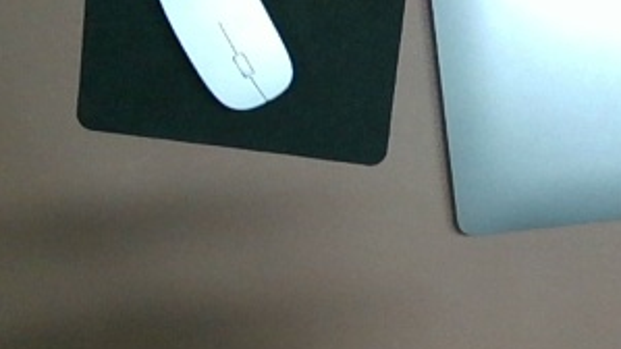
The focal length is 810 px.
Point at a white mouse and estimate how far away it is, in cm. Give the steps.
Location: (214, 9)
Endpoints: (183, 44), (260, 4)
Apparent span = √((260 - 183)² + (44 - 4)²) = 87 px
Real span ≈ 5.4 cm
Depth = focal length · real span / apparent span = 810 · 5.4 / 87 = 50.3 cm
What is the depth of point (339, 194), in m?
0.533
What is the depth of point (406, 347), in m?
0.546
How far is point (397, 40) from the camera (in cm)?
51.9
